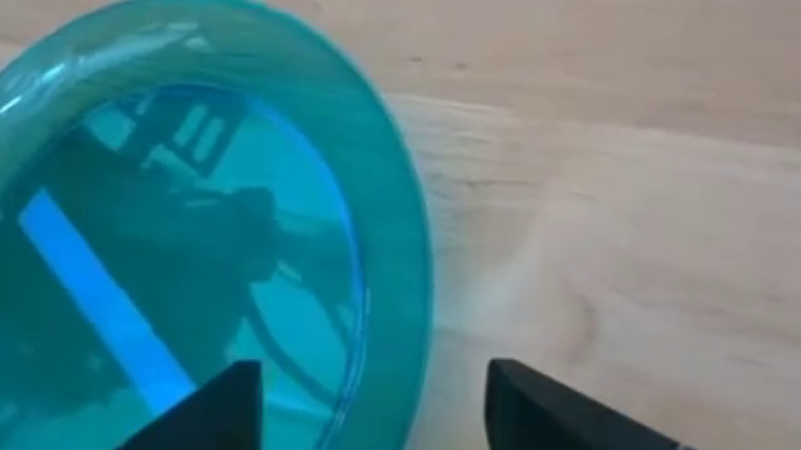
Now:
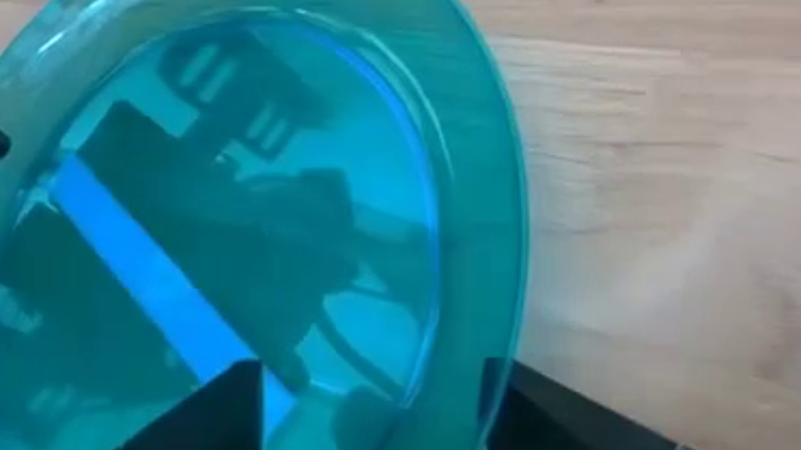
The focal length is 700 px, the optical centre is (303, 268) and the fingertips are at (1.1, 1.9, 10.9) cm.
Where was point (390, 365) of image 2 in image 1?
[310, 365]
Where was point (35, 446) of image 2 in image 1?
out of view
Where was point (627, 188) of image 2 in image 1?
[475, 217]
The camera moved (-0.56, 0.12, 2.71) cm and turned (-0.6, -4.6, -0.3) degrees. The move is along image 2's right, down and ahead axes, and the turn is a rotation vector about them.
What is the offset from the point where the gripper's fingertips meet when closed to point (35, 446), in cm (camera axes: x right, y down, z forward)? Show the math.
Match in image 1: out of view, so can't triangulate
Depth: about 16.2 cm
Right of the camera = (x - centre x) * depth / focal length = (35 - 303) * 16.2 / 700 = -6.2 cm
Down from the camera = (y - centre y) * depth / focal length = (446 - 268) * 16.2 / 700 = 4.1 cm
Offset = (right, down, depth) - fingertips = (-6.2, 4.1, 16.2) - (1.1, 1.9, 10.9) = (-7.3, 2.2, 5.3) cm
Between the fingers? no
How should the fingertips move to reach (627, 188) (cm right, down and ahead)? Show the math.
Match in image 1: (475, 217)
Lens distortion: small
Without the rotation = (475, 217) rotated by (0.6, 4.6, 0.3) degrees = (536, 209)
Disparity in x = 536 - 627 = -91 px
Pixels from centre = 536 - 303 = 233 px
Depth = (focal length * move right - pixels from centre * move ahead) / disparity = (700 * (-0.56) - 233 * 2.71) / (-91) = (-392 - 631.43) / (-91) = -1023.43 / (-91) = 11.2 cm
Right of the camera = (x - centre x) * depth / focal length = (627 - 303) * 11.2 / 700 = 5.2 cm
Down from the camera = (y - centre y) * depth / focal length = (188 - 268) * 11.2 / 700 = -1.3 cm
Offset = (right, down, depth) - fingertips = (5.2, -1.3, 11.2) - (1.1, 1.9, 10.9) = (4.1, -3.2, 0.3) cm
Between the fingers? no
